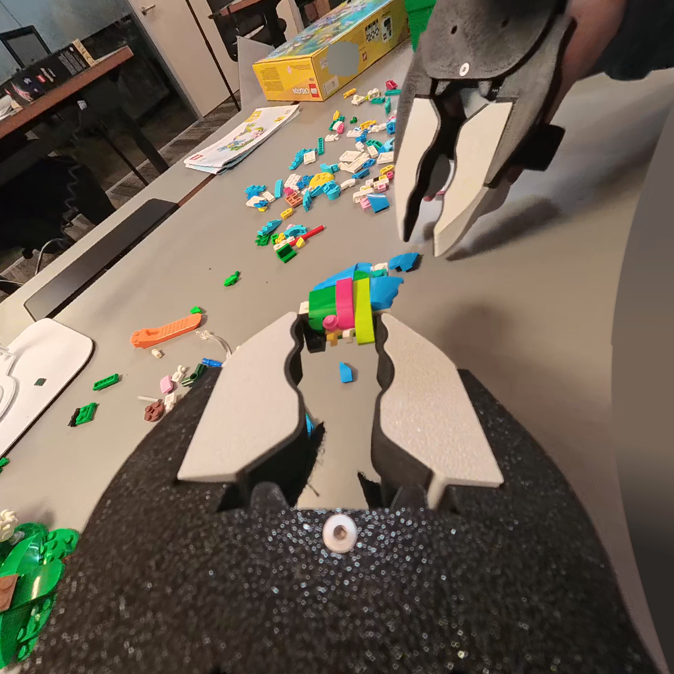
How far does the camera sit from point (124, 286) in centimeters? Maybe 35.8 centimetres.
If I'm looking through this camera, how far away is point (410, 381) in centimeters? Approximately 8.9 centimetres.
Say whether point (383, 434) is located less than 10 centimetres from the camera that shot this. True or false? True
